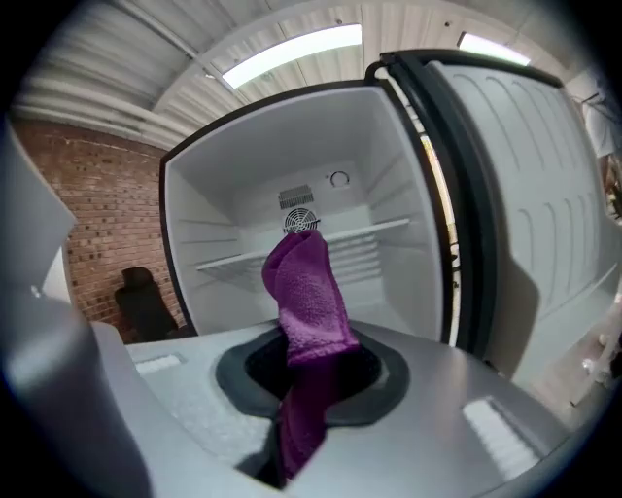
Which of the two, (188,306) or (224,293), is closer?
(188,306)

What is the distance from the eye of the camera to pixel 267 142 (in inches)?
8.79

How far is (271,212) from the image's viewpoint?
34.2 centimetres

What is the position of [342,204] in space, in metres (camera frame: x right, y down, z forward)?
(0.062, -0.093, 0.314)

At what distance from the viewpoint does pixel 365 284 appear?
0.332 meters

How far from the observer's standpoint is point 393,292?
278mm

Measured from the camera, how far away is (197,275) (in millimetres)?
221

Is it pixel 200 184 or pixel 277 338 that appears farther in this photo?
pixel 200 184

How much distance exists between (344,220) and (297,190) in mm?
128

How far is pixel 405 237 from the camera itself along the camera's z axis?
191 millimetres

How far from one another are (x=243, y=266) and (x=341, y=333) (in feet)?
1.173

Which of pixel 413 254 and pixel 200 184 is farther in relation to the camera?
pixel 200 184

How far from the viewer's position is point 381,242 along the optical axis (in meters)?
0.296

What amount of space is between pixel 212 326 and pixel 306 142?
1.284 feet

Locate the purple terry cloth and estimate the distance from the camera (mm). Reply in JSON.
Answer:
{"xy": [306, 293], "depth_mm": 82}

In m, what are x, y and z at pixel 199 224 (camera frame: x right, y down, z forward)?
(-0.228, -0.045, 0.247)

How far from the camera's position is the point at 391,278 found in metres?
0.278

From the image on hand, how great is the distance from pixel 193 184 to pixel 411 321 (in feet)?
1.576
